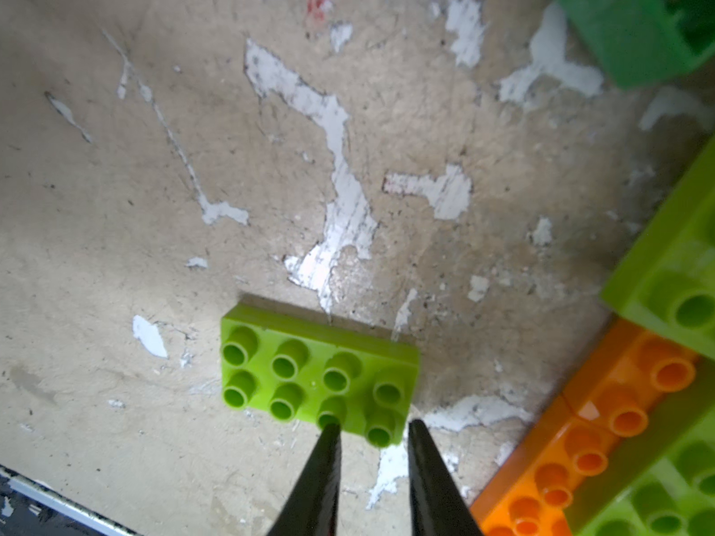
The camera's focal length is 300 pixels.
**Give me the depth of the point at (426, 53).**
roughly 2.8 inches

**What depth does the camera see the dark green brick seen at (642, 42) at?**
roughly 1.9 inches

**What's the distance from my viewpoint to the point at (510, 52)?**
roughly 2.7 inches

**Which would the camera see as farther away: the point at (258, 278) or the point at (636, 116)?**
the point at (258, 278)

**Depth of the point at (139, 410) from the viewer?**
roughly 5.3 inches

